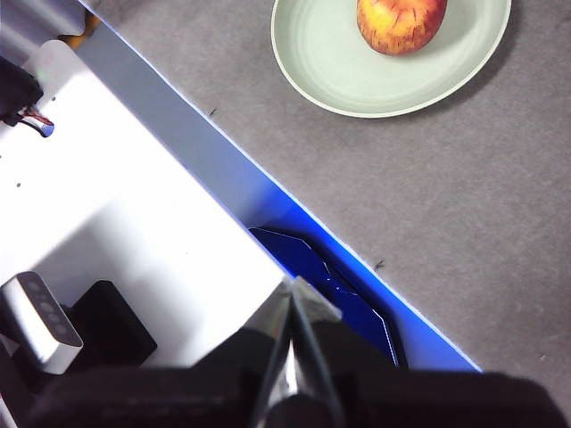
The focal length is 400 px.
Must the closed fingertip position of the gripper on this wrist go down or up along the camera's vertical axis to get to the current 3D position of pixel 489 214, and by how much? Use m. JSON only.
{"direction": "up", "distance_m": 0.025}

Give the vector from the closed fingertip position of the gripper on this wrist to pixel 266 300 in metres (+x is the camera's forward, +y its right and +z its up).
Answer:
(-0.020, -0.007, 0.001)

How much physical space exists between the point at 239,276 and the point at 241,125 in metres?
0.145

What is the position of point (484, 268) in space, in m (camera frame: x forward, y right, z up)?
(0.303, 0.144, -0.042)

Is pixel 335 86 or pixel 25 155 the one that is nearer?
pixel 335 86

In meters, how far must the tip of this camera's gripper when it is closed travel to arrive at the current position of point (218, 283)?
0.239

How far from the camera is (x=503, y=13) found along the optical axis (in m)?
0.316

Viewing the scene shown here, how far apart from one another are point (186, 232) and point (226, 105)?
0.130 m

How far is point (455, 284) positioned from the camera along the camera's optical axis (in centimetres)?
30.6

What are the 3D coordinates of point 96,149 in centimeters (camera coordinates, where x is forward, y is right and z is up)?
(42.8, -20.8, 6.7)

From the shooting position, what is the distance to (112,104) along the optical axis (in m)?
0.436

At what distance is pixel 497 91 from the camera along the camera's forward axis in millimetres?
328

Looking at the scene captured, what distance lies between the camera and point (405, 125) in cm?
34.3

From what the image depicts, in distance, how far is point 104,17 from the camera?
465mm

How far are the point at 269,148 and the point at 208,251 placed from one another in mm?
111

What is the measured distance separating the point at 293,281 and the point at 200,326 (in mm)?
253

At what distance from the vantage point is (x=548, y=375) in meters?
0.278

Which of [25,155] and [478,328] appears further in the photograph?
[25,155]

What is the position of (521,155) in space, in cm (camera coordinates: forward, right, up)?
(31.3, 17.7, 4.4)

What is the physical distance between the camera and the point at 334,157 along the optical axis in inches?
13.99

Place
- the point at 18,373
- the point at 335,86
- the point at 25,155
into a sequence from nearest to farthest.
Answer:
the point at 18,373 < the point at 335,86 < the point at 25,155

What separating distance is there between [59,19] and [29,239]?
1321mm

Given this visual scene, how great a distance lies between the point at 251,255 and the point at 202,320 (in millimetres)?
72

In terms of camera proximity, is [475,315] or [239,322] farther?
[239,322]

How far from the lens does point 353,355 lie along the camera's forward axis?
0.085 meters

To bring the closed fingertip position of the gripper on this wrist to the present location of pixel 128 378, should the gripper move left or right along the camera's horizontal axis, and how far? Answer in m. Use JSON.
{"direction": "left", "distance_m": 0.023}

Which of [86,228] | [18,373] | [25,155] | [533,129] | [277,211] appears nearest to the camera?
[18,373]
